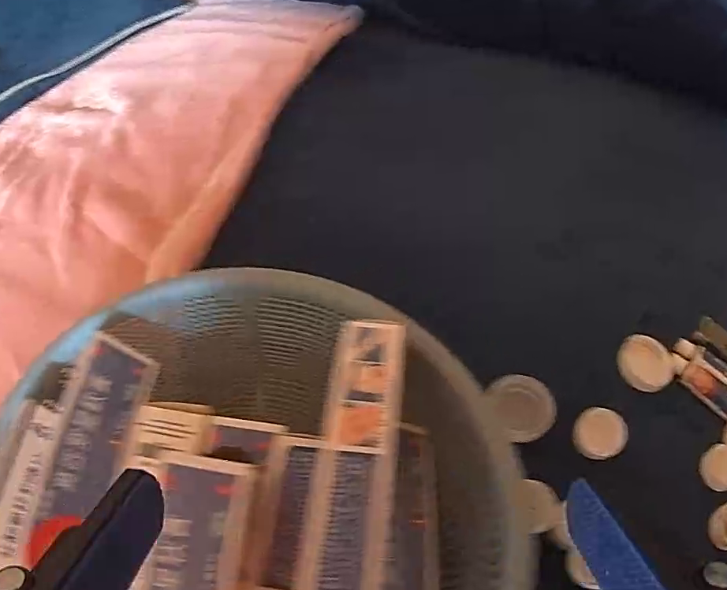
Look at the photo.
1. Can you tell if the surface at x=338, y=477 is more than 30 cm away from the camera?
Nope.
2. Is the surface at x=490, y=284 less than 15 cm out from the lens?
Nope.
3. which of the surface at x=717, y=560 and the surface at x=513, y=183 does the camera see from farther away
Reply in plain English.
Of the surface at x=717, y=560 and the surface at x=513, y=183, the camera is farther from the surface at x=513, y=183.
4. For the surface at x=253, y=400 and the surface at x=624, y=562, how much farther from the camera is the first, in centimeters? Reply in plain English.
Along the viewing axis, the surface at x=253, y=400 lies beyond the surface at x=624, y=562 by 18.6 cm.
5. Find the depth of the surface at x=171, y=577. [centimeters] Reply in plain English.
In this image, the depth of the surface at x=171, y=577 is roughly 13.8 cm.
